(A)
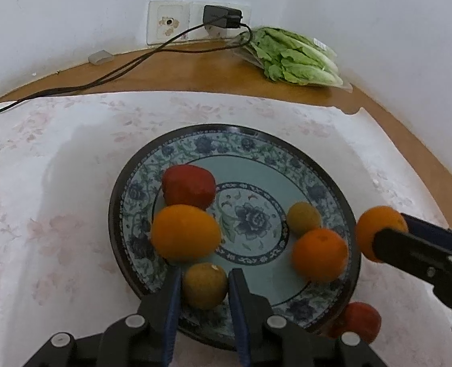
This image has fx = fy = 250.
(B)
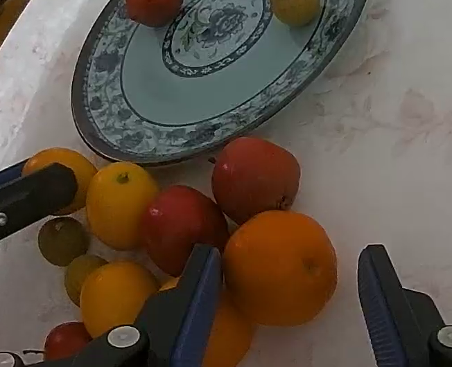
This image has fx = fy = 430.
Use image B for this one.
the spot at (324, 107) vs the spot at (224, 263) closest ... spot at (224, 263)
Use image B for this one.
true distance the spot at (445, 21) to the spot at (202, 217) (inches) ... 4.9
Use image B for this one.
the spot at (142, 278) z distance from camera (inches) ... 6.0
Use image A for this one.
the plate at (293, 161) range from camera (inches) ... 8.4
